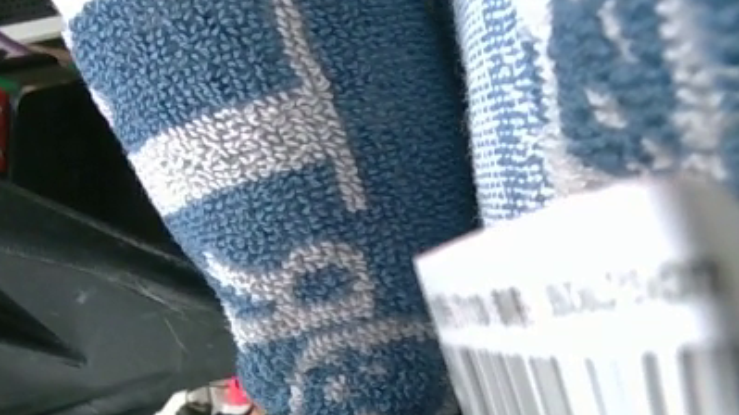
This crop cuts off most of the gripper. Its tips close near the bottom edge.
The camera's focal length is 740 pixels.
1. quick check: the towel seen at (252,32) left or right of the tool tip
Left, as far as I can tell.
